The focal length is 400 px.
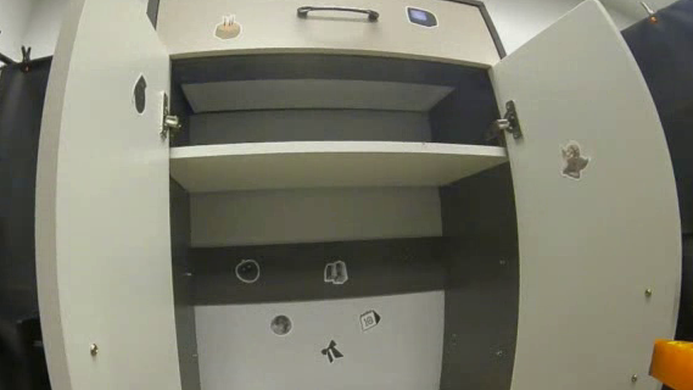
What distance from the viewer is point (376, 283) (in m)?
0.661

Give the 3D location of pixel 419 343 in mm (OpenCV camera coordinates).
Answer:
(145, 297, 658)

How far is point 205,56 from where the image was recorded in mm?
403

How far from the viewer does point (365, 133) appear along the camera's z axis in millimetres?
714

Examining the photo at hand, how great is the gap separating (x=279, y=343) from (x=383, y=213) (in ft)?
1.019

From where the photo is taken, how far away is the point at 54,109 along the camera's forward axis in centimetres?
16.5

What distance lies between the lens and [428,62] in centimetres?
48.7

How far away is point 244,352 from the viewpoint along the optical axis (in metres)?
0.575

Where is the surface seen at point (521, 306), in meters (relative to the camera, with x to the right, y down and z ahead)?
(0.225, 0.144, 0.434)

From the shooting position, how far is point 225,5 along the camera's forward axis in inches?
16.04

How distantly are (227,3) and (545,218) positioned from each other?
1.513 ft

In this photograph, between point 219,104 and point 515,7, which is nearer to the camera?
point 219,104

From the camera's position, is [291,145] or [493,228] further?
[493,228]

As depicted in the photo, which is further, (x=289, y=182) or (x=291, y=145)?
(x=289, y=182)

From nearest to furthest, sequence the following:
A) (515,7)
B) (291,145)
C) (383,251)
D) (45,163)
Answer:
(45,163) < (291,145) < (383,251) < (515,7)

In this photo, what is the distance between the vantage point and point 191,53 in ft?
1.264

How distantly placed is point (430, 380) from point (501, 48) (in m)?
0.645

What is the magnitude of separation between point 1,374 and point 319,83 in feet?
3.381

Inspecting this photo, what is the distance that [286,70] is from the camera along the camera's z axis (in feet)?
1.617

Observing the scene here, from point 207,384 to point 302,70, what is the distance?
577 mm

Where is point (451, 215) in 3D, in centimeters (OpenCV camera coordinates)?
(18.5, 3.5, 66.6)

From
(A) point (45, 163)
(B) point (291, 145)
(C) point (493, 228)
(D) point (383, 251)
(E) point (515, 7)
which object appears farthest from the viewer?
(E) point (515, 7)

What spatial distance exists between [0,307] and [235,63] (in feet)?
2.765
